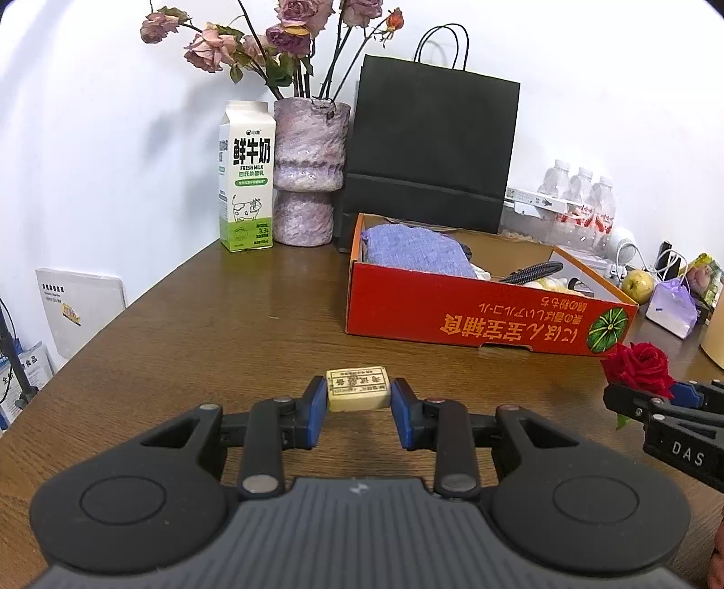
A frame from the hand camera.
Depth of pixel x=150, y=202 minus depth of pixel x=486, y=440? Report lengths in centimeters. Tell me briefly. Around 52.6 centimetres deeper.
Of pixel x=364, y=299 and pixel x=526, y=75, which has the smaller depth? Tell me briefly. Pixel x=364, y=299, by the look of it.
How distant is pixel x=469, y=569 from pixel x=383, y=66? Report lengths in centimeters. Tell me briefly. About 55.7 centimetres, straight-line.
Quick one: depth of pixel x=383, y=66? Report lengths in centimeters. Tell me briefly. Depth: 42.5 centimetres.
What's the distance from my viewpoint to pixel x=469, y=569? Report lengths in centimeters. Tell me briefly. Somewhere near 3.6 centimetres.
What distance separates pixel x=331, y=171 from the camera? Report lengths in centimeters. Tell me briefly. About 49.5 centimetres from the camera.
